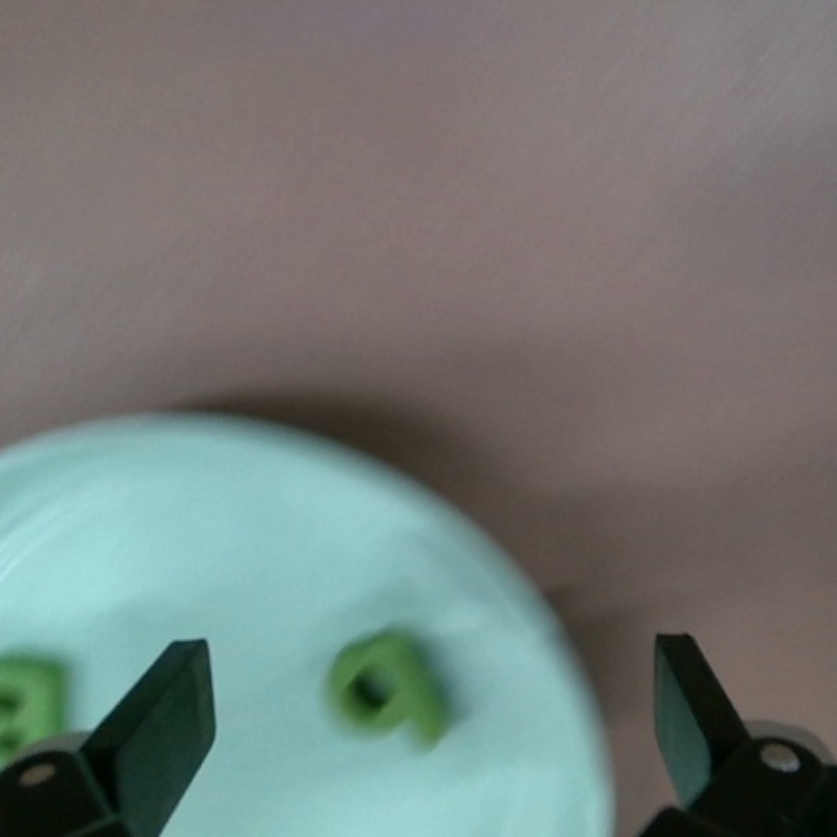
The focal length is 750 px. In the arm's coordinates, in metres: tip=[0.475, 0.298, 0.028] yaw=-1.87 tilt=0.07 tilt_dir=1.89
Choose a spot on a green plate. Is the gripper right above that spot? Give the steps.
Green plate: pixel (95, 545)
Going straight down, the gripper lands at: (446, 593)
Gap right in the picture: about -0.092 m
Gap up in the picture: about 0.010 m
Picture right, in the arm's axes = (cos(yaw), sin(yaw)) = (cos(-1.87), sin(-1.87)) = (-0.295, -0.956)
Picture up, in the arm's axes = (-sin(yaw), cos(yaw)) = (0.956, -0.295)
Move = gap right * picture right + gap up * picture up = -0.092 * (-0.295, -0.956) + 0.010 * (0.956, -0.295) = (0.037, 0.085) m
Target = tip + move = (0.475, 0.298) + (0.037, 0.085) = (0.512, 0.383) m
Distance to move = sqrt(0.037^2 + 0.085^2) = 0.093 m
Lined up (within 0.02 m)? 0.093 >= 0.02, so no
